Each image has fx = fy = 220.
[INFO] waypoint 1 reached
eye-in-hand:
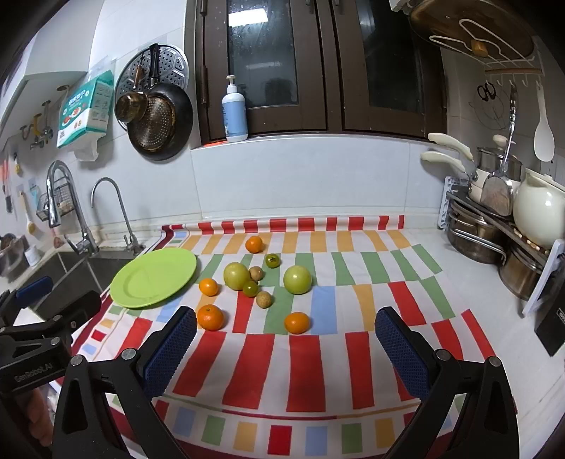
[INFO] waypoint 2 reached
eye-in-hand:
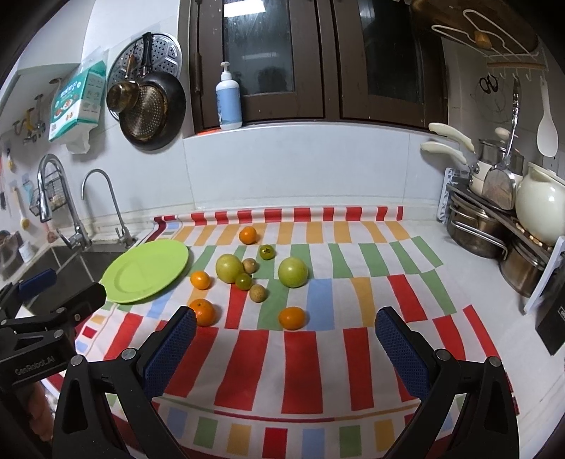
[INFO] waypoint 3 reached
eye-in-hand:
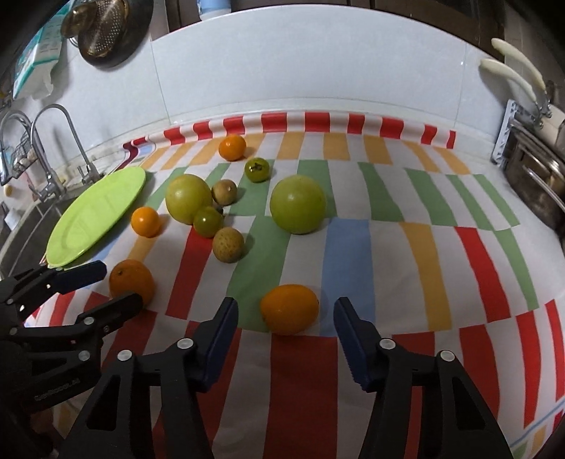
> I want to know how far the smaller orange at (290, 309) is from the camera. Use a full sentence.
The z-distance from the camera to the smaller orange at (290, 309) is 0.120 m.
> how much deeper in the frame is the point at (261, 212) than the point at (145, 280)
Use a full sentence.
The depth offset of the point at (261, 212) relative to the point at (145, 280) is 0.069 m.
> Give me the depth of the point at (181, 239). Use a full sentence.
The picture puts the point at (181, 239) at a depth of 0.196 m.
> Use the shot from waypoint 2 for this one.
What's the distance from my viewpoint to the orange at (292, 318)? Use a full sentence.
The orange at (292, 318) has a depth from the camera of 0.272 m.
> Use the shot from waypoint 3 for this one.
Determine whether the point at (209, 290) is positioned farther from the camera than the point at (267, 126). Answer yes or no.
No
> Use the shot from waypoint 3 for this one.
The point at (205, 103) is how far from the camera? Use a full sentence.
The camera is separated from the point at (205, 103) by 0.333 m.
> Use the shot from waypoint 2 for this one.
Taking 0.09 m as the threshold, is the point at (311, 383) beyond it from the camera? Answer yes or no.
Yes
